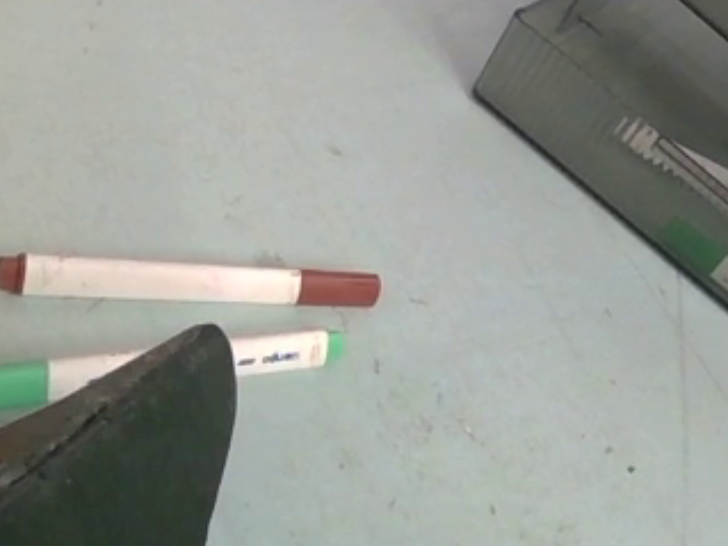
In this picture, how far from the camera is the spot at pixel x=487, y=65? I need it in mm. 450 millimeters
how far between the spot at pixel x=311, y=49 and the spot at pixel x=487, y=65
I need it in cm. 8.0 centimeters
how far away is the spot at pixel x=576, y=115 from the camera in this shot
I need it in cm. 43.4 centimeters
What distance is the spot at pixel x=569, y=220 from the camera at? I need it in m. 0.437 meters
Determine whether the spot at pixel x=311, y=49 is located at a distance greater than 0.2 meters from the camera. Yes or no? yes
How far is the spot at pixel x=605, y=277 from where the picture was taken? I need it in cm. 42.1 centimeters
